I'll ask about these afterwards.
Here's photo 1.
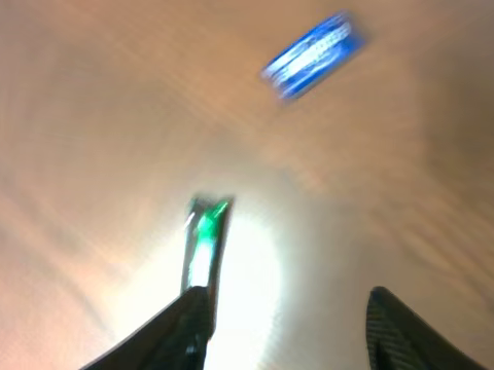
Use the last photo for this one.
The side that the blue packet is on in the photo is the right.
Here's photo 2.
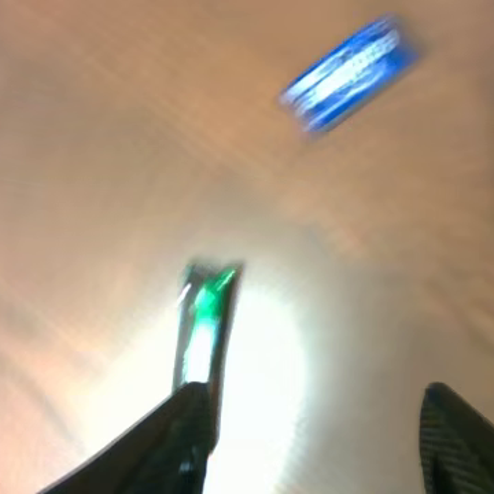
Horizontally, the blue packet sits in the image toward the right.
